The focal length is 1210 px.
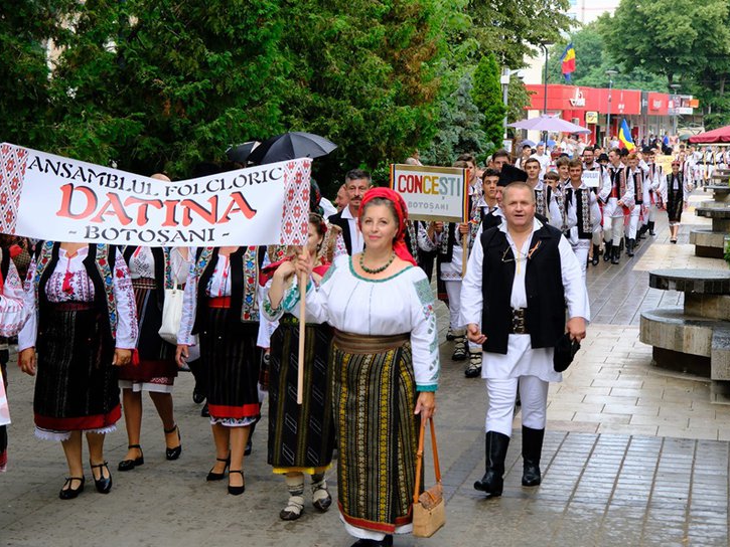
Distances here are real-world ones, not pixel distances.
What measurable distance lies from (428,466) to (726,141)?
20445 millimetres

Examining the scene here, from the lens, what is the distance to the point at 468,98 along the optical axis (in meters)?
31.1

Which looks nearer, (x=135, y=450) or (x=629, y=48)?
(x=135, y=450)

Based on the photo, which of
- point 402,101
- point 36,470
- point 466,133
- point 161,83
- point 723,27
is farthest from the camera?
point 723,27

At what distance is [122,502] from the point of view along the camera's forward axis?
732cm

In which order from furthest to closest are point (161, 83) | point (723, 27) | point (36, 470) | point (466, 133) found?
point (723, 27)
point (466, 133)
point (161, 83)
point (36, 470)

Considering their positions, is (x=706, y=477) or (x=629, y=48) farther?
(x=629, y=48)

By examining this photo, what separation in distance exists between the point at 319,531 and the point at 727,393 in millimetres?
4797

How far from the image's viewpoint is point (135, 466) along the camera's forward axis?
814 cm

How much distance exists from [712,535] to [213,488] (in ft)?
9.96

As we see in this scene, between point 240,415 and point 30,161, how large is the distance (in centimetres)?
200

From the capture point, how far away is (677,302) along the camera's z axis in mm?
15817

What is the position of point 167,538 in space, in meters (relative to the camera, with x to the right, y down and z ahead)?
(-1.08, 1.46, 6.62)

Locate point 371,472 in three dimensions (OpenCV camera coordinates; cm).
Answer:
(3, 101, 611)

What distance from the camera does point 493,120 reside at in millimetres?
33809

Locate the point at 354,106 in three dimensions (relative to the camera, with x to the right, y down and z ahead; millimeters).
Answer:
(-156, -2603, 18719)

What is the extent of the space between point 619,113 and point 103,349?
74.3 m

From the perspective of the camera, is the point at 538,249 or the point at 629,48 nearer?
the point at 538,249

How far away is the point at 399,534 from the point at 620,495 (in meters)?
1.78

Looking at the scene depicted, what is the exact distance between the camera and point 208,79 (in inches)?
526

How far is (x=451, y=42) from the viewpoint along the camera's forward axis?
36779 millimetres

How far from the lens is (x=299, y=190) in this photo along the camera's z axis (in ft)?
21.9

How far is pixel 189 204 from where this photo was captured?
263 inches
